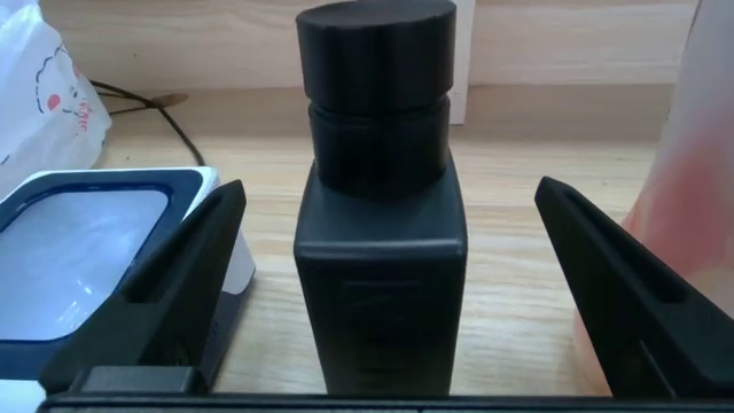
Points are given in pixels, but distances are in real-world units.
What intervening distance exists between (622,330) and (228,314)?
0.489ft

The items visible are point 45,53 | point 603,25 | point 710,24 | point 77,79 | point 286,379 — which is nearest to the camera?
point 710,24

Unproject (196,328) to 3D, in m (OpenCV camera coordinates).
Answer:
(-0.040, 0.028, 0.088)

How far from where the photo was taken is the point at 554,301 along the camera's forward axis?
7.01 inches

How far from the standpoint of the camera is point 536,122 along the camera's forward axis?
322 mm

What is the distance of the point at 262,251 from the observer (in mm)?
223

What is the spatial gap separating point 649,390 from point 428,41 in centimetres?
7.9

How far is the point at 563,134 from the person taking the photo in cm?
30.0

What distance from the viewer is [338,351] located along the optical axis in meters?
0.092

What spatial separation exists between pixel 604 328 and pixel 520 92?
1.115 ft

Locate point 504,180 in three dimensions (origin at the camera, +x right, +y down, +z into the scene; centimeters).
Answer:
(9.5, -1.9, 25.8)

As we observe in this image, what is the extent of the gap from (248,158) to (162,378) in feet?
0.896

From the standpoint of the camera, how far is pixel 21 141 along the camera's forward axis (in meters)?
0.230

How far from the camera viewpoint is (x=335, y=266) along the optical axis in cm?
7.5

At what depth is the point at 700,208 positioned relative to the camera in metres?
0.093

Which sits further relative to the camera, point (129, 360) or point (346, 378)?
point (346, 378)

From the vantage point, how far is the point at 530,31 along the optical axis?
1.190ft

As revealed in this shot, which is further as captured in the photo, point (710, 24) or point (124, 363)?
point (710, 24)

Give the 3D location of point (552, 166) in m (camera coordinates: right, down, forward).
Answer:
(0.133, -0.030, 0.267)

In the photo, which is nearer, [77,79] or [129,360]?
[129,360]

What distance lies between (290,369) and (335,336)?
8.6 centimetres

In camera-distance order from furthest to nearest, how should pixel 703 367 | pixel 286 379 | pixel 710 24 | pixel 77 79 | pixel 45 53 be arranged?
pixel 77 79
pixel 45 53
pixel 286 379
pixel 710 24
pixel 703 367

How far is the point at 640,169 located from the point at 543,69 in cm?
17.1
